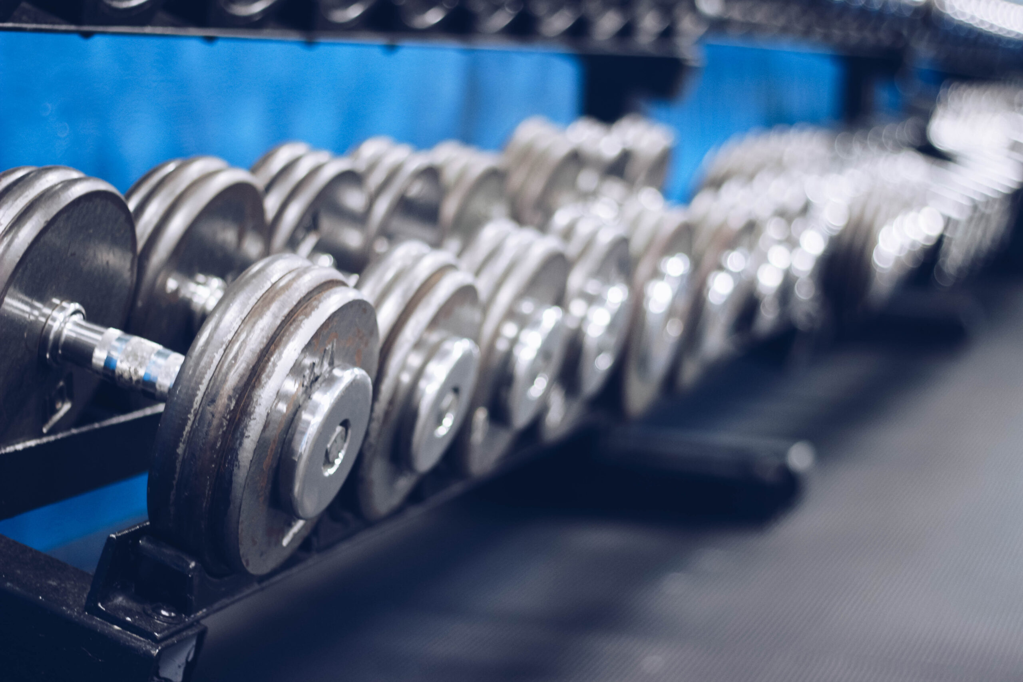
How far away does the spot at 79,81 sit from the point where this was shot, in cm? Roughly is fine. About 114 cm
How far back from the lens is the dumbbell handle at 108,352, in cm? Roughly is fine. About 89 cm
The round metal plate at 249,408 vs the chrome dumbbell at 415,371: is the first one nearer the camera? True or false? True
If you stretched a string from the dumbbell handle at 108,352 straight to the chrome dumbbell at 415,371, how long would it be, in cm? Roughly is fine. About 21 cm
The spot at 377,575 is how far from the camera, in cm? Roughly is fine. About 131 cm
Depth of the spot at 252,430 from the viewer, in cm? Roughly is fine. About 85 cm
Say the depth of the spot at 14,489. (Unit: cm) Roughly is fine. About 92 cm
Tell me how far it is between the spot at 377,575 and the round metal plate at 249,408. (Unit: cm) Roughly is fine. About 49 cm
